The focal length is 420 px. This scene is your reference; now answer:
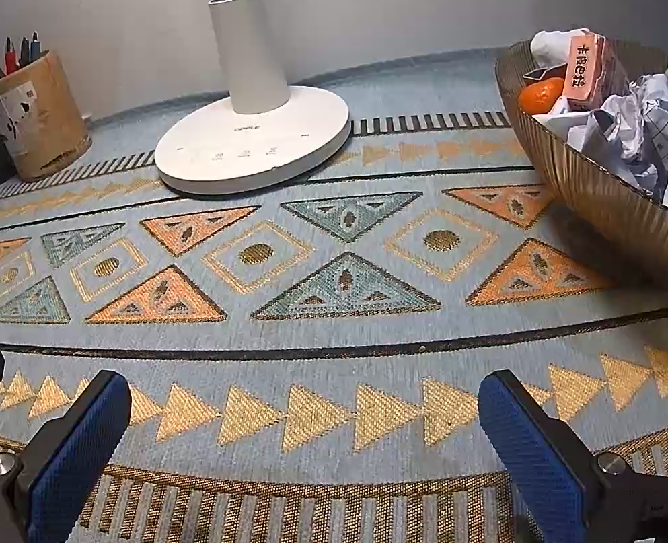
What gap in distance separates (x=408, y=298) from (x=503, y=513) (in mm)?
106

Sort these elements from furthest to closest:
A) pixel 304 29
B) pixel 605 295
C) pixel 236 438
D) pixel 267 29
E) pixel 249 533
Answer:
pixel 304 29 → pixel 267 29 → pixel 605 295 → pixel 236 438 → pixel 249 533

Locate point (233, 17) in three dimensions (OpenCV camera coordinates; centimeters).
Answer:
(-7.3, -19.1, 26.5)

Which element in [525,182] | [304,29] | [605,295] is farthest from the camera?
[304,29]

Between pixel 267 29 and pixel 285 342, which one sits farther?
pixel 267 29

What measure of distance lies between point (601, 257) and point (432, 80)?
249mm

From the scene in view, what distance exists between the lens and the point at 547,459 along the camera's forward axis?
7.3 centimetres

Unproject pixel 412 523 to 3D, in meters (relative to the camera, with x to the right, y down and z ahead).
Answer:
(0.028, 0.086, 0.122)

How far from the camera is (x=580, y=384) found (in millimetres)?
147

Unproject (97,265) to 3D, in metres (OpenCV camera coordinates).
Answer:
(-0.152, -0.003, 0.237)

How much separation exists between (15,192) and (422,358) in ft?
1.425

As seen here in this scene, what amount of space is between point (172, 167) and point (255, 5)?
0.140 metres

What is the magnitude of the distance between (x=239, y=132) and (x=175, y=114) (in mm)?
143

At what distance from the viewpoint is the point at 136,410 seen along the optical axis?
16.3cm

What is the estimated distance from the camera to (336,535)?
122 mm

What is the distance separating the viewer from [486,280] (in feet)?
0.635

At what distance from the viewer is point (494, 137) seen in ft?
0.941

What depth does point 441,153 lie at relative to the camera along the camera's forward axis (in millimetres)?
278

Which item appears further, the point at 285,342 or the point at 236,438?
the point at 285,342

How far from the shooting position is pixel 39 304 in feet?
0.717

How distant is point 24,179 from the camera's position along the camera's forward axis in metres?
0.352

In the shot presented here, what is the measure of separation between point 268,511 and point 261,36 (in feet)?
1.017

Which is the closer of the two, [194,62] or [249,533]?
[249,533]
